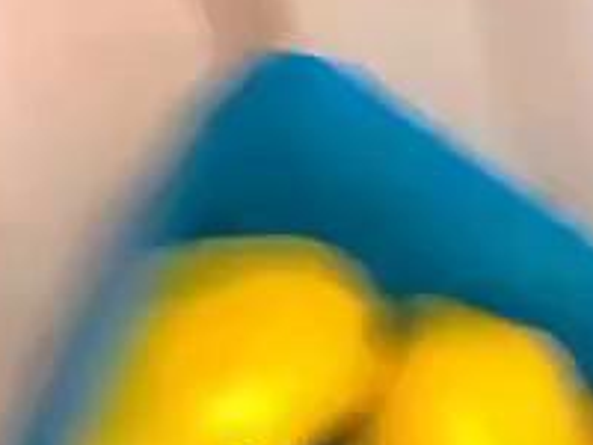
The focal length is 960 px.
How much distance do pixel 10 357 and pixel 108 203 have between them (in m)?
0.041

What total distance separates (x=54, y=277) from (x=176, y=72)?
0.056 m

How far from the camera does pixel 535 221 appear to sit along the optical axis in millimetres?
201

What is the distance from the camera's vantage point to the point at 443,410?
183mm

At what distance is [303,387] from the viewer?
17.5 centimetres

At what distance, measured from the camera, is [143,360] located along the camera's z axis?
17.2 cm

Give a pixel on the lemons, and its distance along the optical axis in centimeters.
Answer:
(241, 360), 17.2 centimeters

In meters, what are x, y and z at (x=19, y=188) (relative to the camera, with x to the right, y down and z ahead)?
(-0.060, -0.007, 0.204)

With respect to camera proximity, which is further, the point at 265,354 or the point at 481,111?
the point at 481,111

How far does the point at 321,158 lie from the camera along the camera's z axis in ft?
0.660

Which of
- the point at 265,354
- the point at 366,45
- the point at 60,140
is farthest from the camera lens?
the point at 366,45

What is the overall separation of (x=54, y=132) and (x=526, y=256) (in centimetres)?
10.4

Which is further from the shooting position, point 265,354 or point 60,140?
point 60,140

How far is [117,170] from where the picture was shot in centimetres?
21.5

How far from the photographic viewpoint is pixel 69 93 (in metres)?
0.212

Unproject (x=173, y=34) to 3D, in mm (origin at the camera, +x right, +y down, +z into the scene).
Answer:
(-29, -43, 227)

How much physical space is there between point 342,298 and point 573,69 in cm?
13.4

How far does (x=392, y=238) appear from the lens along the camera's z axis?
0.214 meters
